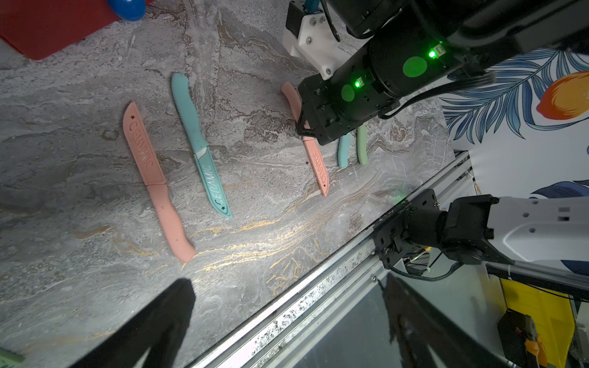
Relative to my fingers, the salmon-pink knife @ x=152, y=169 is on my left.
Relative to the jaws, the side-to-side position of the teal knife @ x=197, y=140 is 108 millimeters to the left.
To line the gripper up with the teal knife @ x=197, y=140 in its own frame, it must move 12 millimeters up.
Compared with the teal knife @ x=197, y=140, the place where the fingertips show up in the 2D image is lower.
